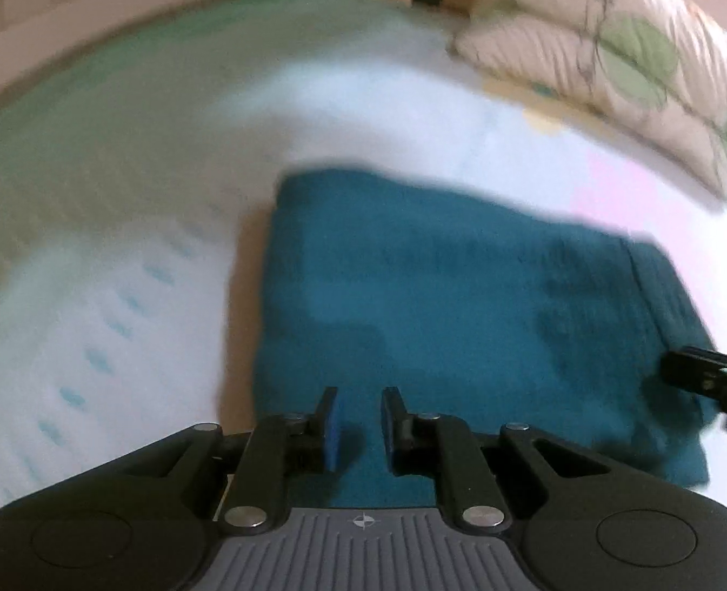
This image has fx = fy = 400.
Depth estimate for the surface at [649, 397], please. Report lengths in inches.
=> 7.6 inches
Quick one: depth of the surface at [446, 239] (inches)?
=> 9.5 inches
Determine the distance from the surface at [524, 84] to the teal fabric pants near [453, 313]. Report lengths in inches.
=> 21.4 inches
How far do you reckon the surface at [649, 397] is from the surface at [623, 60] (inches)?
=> 22.0 inches
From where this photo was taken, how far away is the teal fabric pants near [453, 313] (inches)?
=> 8.8 inches
